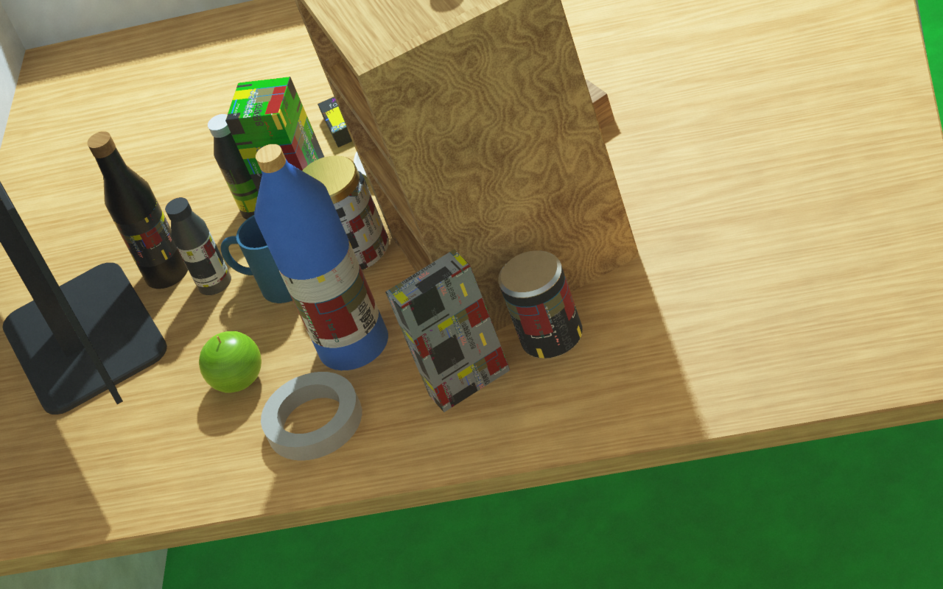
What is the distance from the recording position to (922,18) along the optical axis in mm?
3936

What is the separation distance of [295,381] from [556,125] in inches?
17.37

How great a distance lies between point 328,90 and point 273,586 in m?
0.816

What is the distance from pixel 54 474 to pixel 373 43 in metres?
0.685

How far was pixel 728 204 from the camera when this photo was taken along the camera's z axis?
267.4 centimetres

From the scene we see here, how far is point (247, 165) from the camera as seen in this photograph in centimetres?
277.5

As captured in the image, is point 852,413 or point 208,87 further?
point 208,87

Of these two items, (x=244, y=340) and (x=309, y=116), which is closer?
(x=244, y=340)

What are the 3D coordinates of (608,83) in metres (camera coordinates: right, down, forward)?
(0.177, -0.274, 2.896)

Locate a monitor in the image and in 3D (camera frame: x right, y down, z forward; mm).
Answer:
[54,335], at (-516, 51, 2762)

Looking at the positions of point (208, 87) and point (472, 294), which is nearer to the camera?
point (472, 294)

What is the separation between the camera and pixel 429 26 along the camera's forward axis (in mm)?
2368

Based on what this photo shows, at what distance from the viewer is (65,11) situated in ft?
10.737

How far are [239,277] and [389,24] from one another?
1.800ft

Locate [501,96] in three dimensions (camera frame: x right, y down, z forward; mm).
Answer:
(33, -216, 2432)

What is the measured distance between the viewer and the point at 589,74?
9.578ft

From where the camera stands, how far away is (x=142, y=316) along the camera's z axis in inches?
110.42

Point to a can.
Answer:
[540, 304]

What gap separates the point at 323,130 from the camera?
2.989 m
